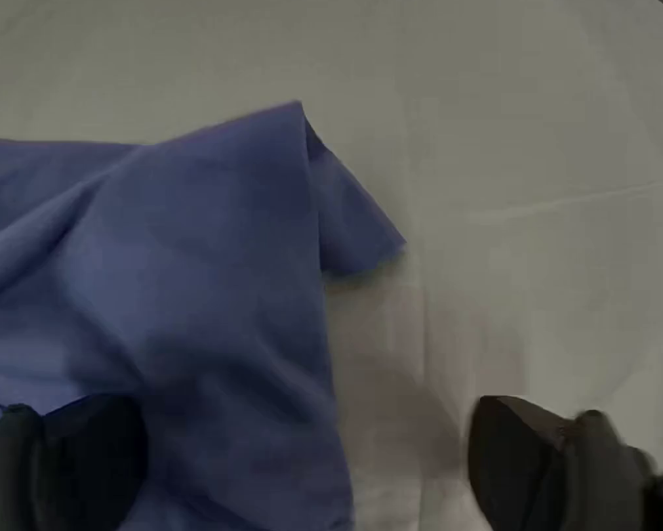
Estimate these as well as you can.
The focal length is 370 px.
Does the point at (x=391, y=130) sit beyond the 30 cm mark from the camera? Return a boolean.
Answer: False
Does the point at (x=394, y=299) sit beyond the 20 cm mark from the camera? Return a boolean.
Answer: False
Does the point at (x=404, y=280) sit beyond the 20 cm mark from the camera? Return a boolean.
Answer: False
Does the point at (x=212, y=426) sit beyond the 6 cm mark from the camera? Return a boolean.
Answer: True
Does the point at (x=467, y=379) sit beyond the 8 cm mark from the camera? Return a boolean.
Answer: True
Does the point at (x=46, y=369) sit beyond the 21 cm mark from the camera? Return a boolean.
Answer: False
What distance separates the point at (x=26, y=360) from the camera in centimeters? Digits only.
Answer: 10.3
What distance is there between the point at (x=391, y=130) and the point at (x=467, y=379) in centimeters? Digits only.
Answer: 10.4
